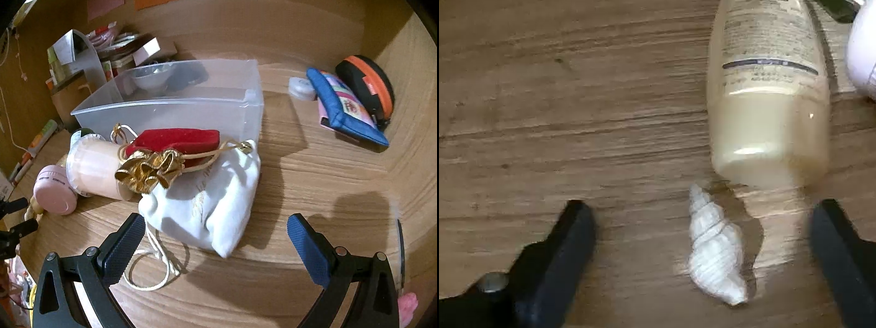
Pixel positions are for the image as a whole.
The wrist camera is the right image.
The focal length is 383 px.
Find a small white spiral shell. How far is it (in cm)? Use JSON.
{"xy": [715, 254], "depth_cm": 11.0}
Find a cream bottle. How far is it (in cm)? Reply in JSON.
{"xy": [769, 79], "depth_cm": 13.0}
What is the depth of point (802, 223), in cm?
12.5
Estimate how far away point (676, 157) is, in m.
0.14
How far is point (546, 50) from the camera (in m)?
0.18
